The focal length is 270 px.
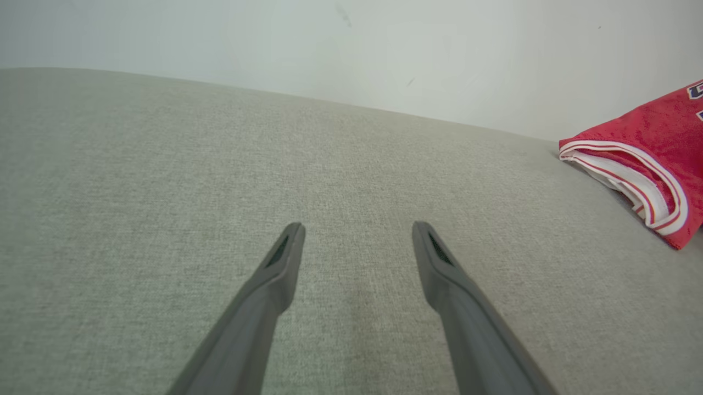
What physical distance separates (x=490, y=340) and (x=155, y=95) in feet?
1.03

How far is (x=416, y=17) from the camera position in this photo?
0.47 m

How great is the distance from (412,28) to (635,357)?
514 millimetres

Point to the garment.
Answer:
[659,131]

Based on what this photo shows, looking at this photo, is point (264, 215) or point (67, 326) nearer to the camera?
point (67, 326)

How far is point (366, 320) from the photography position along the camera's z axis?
12.9 centimetres

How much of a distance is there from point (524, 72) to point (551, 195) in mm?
456

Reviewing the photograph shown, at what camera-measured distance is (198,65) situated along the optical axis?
457 mm

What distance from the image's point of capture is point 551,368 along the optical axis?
5.32 inches

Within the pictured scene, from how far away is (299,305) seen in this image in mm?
127

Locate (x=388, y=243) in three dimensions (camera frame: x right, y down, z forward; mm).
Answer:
(23, 34, 166)

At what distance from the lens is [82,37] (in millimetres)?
409

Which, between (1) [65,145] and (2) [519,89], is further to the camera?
(2) [519,89]

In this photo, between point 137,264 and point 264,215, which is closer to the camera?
point 137,264

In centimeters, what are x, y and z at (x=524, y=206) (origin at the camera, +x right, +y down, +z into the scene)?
(15.3, 1.6, 23.4)

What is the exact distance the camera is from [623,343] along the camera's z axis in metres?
0.15

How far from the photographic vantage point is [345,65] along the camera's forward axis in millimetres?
499

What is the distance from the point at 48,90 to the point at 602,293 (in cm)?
47.9
